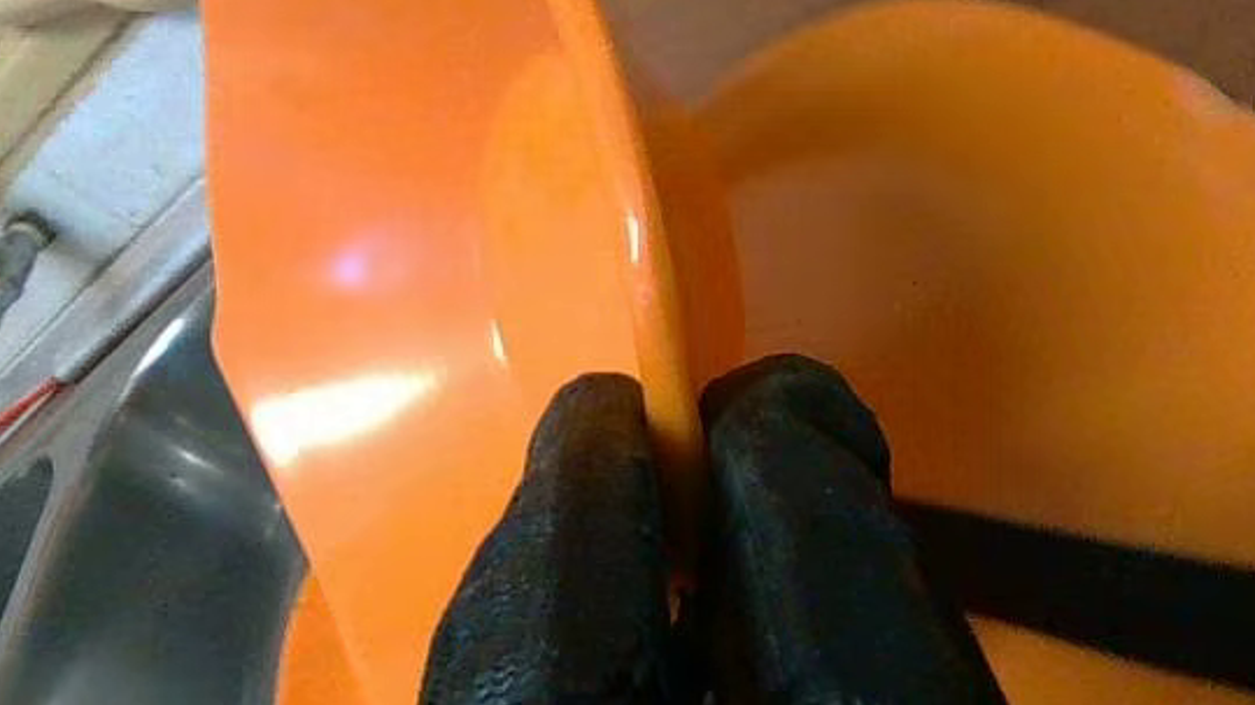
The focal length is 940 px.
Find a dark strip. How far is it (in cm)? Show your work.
Pixel: (1121, 594)
Endpoints: (1107, 654), (1128, 544)
Apparent size = √((1128 − 1107)² + (654 − 544)²) = 112 px
Physical size ≈ 1.6 cm
Depth = focal length × physical size / apparent size = 940 × 1.6 / 112 = 13.4 cm
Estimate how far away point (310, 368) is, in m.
0.24
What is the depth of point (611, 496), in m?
0.07
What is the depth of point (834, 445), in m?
0.08
